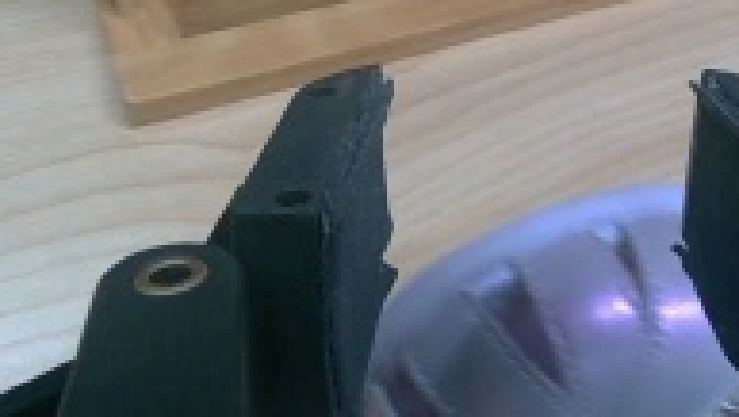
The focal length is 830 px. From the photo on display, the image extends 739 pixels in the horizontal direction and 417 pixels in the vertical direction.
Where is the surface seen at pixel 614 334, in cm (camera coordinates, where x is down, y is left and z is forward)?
(2.2, -4.4, 14.7)

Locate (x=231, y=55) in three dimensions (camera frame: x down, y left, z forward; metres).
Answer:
(-0.045, 0.040, 0.246)

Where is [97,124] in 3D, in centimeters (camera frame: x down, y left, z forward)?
(-2.4, 7.5, 24.2)

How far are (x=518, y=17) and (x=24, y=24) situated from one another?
15.4 centimetres

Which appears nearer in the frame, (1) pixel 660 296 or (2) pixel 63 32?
(1) pixel 660 296

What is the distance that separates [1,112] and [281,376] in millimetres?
192

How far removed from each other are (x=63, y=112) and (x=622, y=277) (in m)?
0.167

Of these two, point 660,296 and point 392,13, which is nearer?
point 660,296

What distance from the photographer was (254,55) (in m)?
0.246

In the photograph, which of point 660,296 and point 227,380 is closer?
point 227,380

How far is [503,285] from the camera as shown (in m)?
0.153

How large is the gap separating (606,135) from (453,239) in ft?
0.199

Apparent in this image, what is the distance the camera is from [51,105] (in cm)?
24.6

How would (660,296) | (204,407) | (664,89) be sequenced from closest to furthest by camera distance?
(204,407)
(660,296)
(664,89)

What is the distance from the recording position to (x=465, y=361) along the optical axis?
0.154 m

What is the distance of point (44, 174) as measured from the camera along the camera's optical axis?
232mm

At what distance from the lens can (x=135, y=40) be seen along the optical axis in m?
0.248

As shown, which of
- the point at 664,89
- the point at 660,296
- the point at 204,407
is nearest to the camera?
the point at 204,407

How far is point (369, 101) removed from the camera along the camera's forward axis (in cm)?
9.8

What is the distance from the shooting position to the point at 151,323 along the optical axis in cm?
6.8

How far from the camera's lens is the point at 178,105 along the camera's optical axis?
0.787 feet

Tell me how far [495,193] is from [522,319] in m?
0.083
